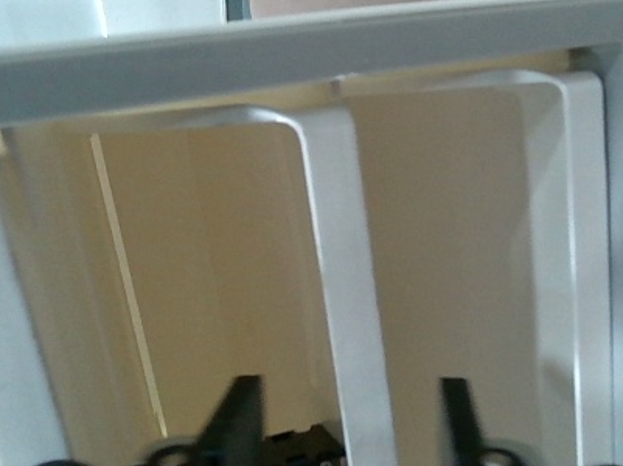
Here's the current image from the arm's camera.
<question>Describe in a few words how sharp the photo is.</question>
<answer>Soft and somewhat blurry</answer>
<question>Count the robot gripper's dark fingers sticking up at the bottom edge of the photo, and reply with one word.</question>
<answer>Two</answer>
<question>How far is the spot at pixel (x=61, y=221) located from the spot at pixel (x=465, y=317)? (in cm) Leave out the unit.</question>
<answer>16.5</answer>
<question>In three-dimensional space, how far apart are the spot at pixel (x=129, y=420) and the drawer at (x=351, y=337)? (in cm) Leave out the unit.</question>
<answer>10.1</answer>
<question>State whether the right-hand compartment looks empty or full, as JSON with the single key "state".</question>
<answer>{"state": "empty"}</answer>
